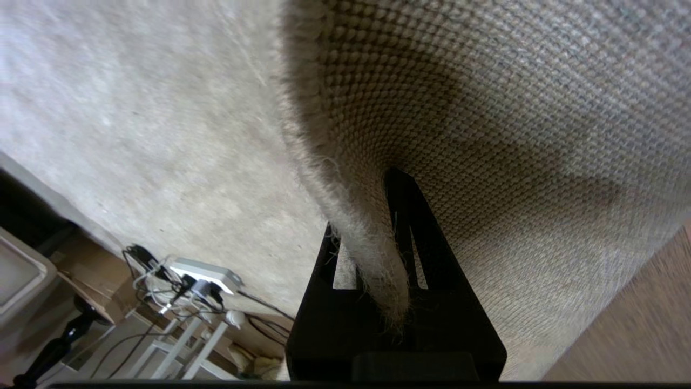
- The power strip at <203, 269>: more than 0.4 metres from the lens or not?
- yes
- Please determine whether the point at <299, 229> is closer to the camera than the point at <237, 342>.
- yes
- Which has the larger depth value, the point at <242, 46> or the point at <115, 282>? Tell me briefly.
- The point at <115, 282> sits farther back.
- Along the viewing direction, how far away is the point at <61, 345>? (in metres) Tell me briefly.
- It's 1.351 metres away.
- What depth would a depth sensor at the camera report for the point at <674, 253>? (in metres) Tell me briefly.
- Roughly 0.264 metres from the viewpoint.
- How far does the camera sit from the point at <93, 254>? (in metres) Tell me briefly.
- About 1.132 metres.
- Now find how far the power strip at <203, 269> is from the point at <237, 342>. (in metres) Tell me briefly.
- They're about 0.814 metres apart.
